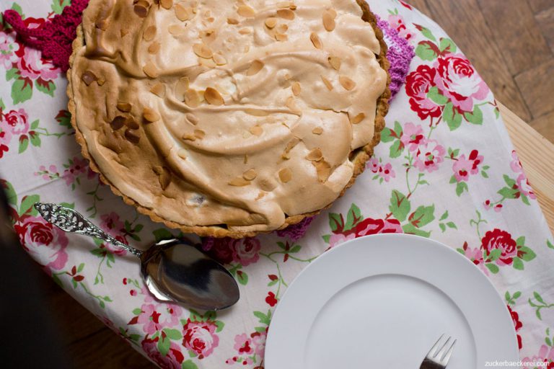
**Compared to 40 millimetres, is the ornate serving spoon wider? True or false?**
true

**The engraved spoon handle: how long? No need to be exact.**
around 104 millimetres

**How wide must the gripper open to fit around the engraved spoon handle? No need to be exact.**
around 17 millimetres

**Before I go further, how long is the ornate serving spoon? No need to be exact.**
around 204 millimetres

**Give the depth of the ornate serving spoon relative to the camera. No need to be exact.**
around 758 millimetres

